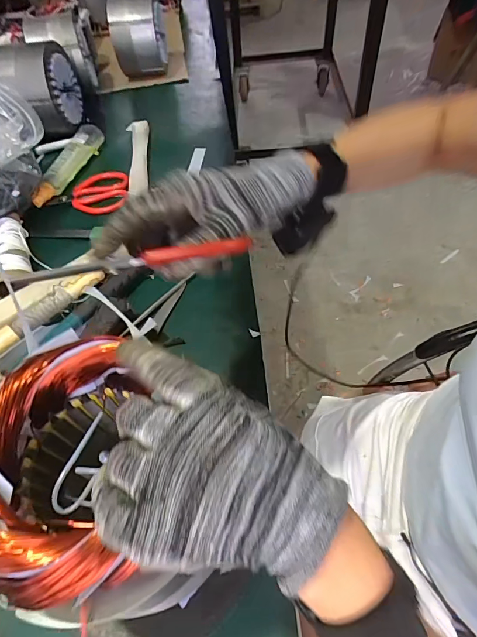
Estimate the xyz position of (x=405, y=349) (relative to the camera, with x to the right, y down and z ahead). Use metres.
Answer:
(0.550, 0.103, 1.225)

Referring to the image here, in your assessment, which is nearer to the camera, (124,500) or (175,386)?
(124,500)

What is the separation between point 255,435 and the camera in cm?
18.0

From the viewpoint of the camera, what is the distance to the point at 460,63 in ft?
6.704

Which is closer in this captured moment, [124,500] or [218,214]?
[124,500]

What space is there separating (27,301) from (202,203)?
1.067 feet

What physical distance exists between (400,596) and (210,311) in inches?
14.28

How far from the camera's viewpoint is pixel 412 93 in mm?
2362

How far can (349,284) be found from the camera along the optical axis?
55.69 inches

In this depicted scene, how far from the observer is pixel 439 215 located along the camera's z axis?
1.596 m

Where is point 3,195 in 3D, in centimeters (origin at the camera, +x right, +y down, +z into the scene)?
(-33.9, -17.8, 53.9)

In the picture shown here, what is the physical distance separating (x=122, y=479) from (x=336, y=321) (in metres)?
1.183

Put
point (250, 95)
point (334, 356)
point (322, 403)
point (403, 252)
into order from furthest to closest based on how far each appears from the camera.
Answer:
1. point (250, 95)
2. point (403, 252)
3. point (334, 356)
4. point (322, 403)

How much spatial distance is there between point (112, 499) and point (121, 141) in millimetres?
768

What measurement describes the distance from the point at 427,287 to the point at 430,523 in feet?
3.813

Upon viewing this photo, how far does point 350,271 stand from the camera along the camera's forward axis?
4.602 feet

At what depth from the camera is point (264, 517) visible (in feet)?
0.569

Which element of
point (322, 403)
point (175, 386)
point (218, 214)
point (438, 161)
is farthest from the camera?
point (322, 403)

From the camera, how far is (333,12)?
6.325 ft

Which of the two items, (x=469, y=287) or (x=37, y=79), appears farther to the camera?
(x=469, y=287)

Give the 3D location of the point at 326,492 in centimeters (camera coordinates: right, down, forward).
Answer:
(4.5, 8.8, 18.9)

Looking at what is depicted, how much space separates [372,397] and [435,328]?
2.665ft

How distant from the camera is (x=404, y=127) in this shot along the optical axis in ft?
1.171
